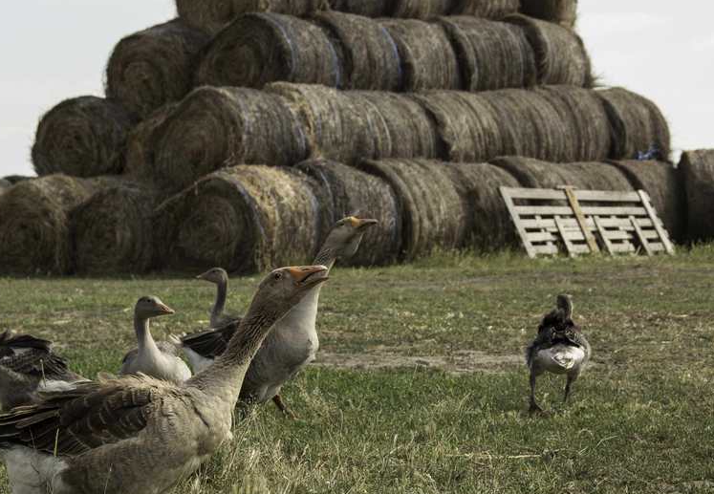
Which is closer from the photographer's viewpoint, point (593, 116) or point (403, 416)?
point (403, 416)

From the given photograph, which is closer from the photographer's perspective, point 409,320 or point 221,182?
point 409,320

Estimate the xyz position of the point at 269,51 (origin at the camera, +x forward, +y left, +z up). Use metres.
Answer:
(23.62, 1.82, 4.06)

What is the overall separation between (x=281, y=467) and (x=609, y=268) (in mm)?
16093

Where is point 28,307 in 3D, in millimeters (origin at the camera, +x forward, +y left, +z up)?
(14268, 4149, -760)

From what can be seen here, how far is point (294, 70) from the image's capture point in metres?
23.3

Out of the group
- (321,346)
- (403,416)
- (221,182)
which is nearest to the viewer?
(403,416)

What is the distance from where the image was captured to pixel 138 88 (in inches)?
1005

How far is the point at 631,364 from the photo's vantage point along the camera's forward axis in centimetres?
1013

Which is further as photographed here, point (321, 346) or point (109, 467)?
point (321, 346)

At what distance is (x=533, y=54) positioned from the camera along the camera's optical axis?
2926 cm

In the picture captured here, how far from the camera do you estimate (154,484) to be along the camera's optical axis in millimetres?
4545

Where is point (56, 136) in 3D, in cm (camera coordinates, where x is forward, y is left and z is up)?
(2556, 678, 251)

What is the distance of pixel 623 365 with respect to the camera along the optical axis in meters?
10.1

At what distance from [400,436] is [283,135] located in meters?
15.2

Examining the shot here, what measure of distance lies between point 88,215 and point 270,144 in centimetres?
376

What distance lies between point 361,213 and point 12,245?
6810 mm

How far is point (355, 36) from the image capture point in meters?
24.6

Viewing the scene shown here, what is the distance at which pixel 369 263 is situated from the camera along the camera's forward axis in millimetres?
22002

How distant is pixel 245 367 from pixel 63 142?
21.7m

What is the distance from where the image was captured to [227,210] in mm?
20338

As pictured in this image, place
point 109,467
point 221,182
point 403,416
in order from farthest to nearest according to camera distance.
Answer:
1. point 221,182
2. point 403,416
3. point 109,467

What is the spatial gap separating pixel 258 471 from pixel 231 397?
2.97 ft
